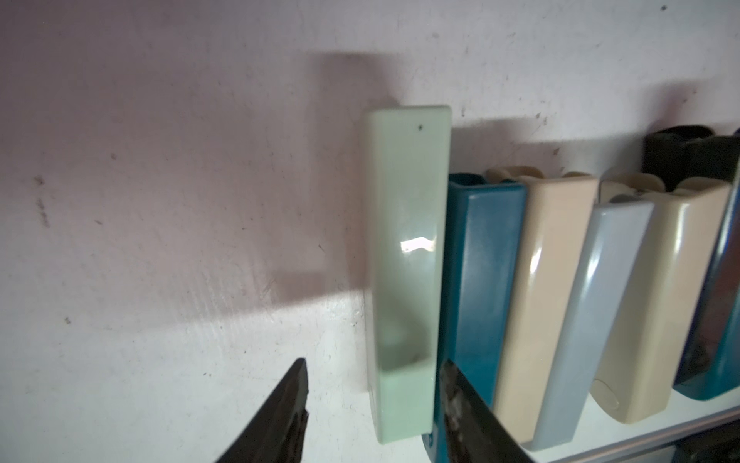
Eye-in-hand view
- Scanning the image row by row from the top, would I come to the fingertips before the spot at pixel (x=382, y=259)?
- No.
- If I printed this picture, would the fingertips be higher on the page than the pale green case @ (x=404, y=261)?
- No.
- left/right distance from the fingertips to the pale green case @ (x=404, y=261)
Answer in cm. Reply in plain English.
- The horizontal offset in the image from the tool tip to the pale green case @ (x=404, y=261) is 1.2 centimetres to the right.
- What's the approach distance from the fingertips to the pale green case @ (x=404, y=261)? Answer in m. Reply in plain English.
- The forward offset of the pale green case @ (x=404, y=261) from the gripper's fingertips along the approach axis is 0.013 metres.
